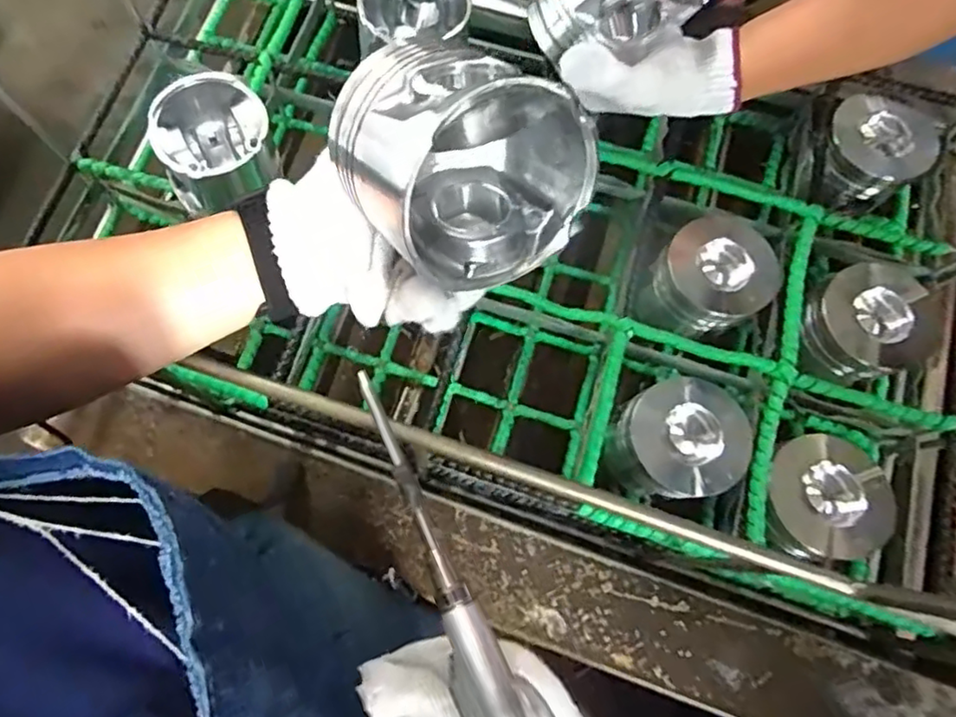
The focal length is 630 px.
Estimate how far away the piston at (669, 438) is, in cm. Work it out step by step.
Opposite edges: (603, 447), (753, 447)
Actual size ≈ 12.6 cm
Size in the image = 753 − 603 = 150 px
Depth = focal length × actual size ÷ size in the image = 630 × 12.6 ÷ 150 = 52.9 cm
